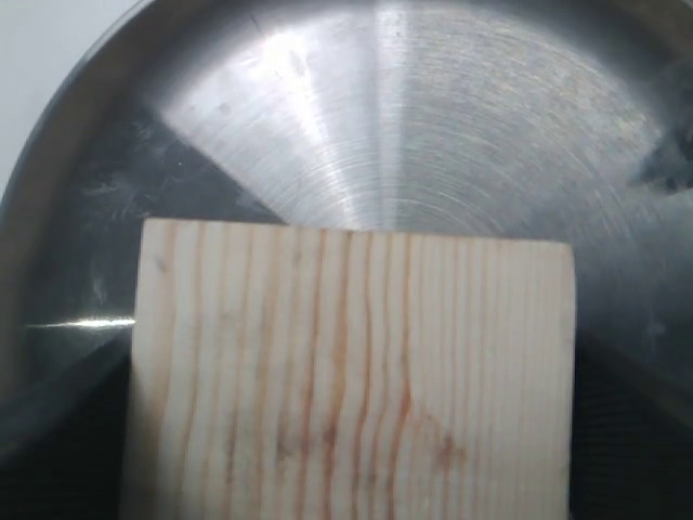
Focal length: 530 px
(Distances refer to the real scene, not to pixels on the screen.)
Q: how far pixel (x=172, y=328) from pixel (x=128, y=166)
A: Between pixel (x=172, y=328) and pixel (x=128, y=166), the distance is 4.4in.
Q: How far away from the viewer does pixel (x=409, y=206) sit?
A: The z-distance from the camera to pixel (x=409, y=206) is 6.9in.
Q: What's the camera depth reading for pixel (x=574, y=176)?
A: The estimated depth of pixel (x=574, y=176) from the camera is 6.7in.
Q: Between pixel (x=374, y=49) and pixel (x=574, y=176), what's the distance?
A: Measured in 3D, the distance from pixel (x=374, y=49) to pixel (x=574, y=176) is 3.0in.
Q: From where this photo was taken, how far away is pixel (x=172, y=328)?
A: The z-distance from the camera to pixel (x=172, y=328) is 3.4in.
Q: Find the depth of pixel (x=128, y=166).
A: The distance from the camera to pixel (x=128, y=166) is 7.1in.
